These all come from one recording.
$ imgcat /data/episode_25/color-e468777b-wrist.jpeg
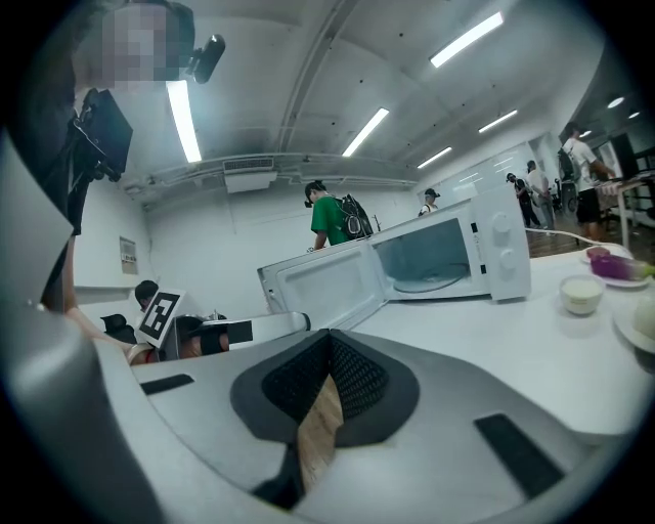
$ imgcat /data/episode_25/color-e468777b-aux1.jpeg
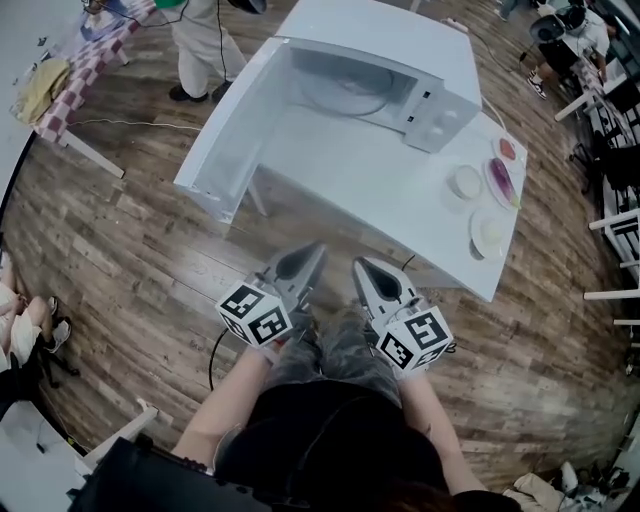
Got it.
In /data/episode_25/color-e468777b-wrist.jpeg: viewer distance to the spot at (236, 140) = 199 centimeters
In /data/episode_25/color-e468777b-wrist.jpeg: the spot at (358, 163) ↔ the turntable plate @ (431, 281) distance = 422 centimeters
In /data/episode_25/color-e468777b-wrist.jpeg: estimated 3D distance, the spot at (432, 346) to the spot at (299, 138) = 357 centimeters
